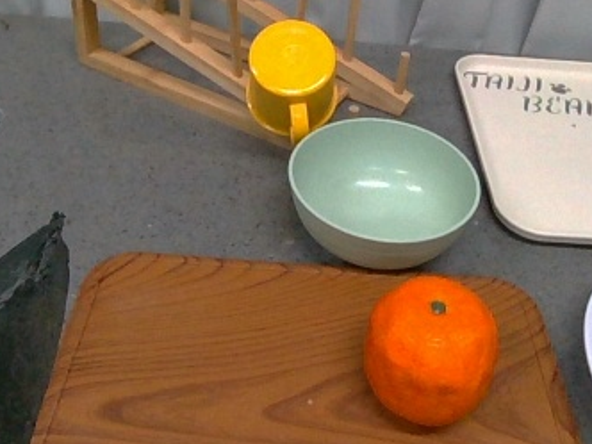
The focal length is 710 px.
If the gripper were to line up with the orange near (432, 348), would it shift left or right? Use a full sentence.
In the photo, the orange near (432, 348) is found to the right of the gripper.
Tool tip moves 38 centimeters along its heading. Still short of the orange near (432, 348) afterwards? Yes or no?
no
